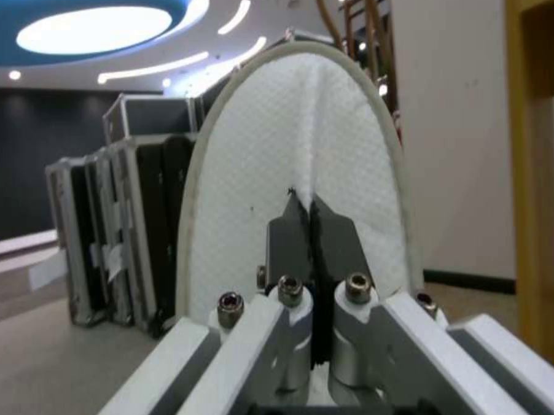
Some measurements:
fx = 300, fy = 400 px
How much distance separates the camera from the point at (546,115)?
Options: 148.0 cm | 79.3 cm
79.3 cm
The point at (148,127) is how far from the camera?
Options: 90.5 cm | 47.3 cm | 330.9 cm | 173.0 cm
330.9 cm
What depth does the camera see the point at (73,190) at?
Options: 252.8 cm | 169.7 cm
169.7 cm
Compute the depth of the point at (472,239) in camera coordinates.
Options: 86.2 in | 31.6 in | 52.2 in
52.2 in
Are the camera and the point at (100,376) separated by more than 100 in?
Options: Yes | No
No
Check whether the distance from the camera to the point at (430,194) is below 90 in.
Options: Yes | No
Yes
